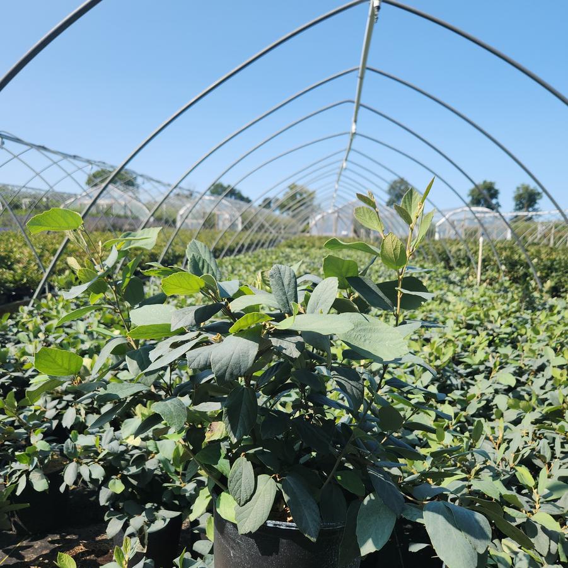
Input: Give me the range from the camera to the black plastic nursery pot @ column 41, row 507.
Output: 1.96m
